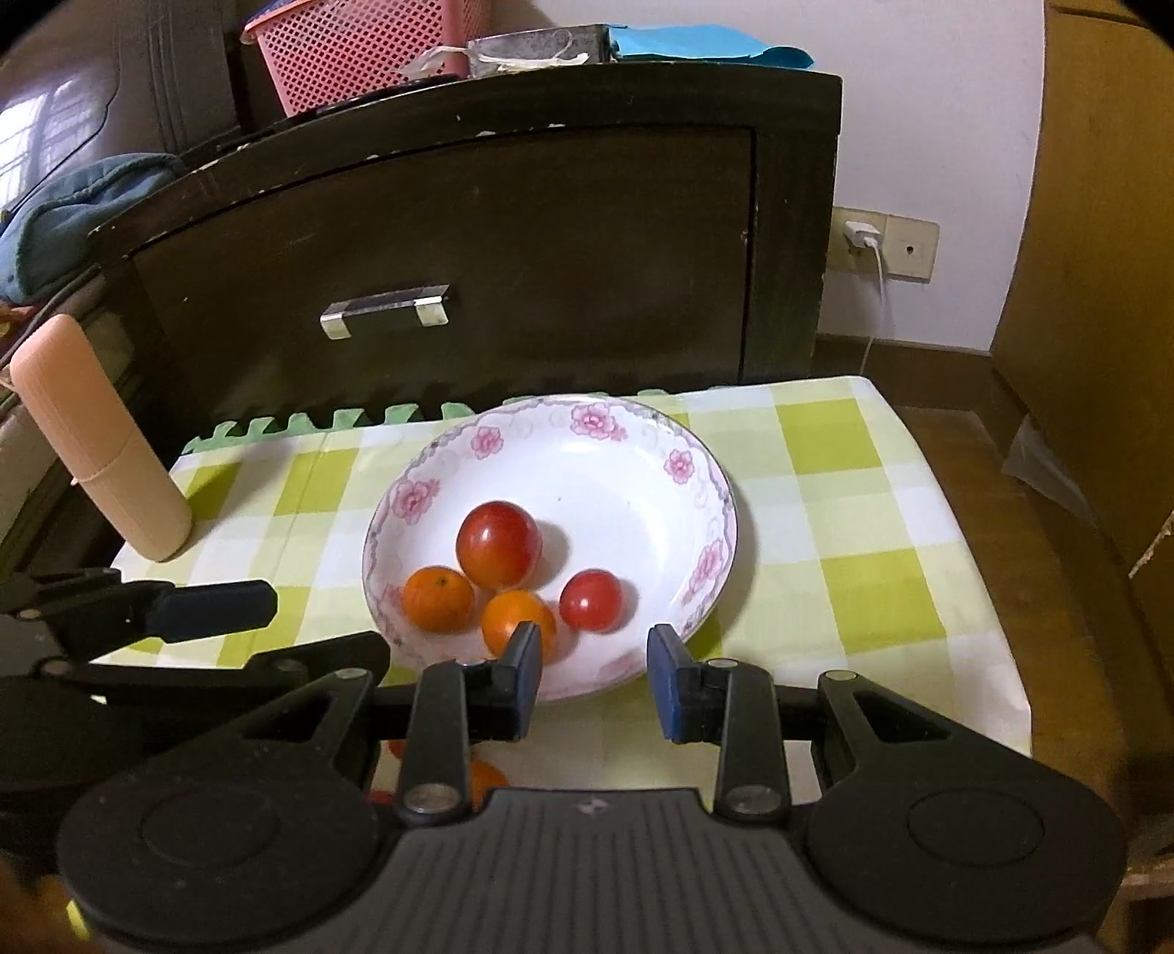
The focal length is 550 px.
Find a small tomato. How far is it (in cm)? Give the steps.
Position in the image: (591, 600)
Edges: (558, 601), (626, 601)
Size in the image = 626 - 558 = 68 px
Actual size ≈ 3.0 cm
Distance = focal length · actual size / size in the image = 550 · 3.0 / 68 = 24.3 cm
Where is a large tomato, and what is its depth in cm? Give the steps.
Position in the image: (500, 544)
Edges: (472, 582), (524, 511)
Size in the image = √((524 - 472)² + (582 - 511)²) = 88 px
Actual size ≈ 4.1 cm
Distance = focal length · actual size / size in the image = 550 · 4.1 / 88 = 25.6 cm
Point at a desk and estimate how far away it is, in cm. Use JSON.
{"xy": [866, 514], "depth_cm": 27.5}
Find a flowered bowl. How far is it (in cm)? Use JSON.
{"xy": [646, 470], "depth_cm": 29.9}
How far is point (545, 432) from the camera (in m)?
0.32
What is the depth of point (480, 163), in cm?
25.6
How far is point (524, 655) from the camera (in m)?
0.12
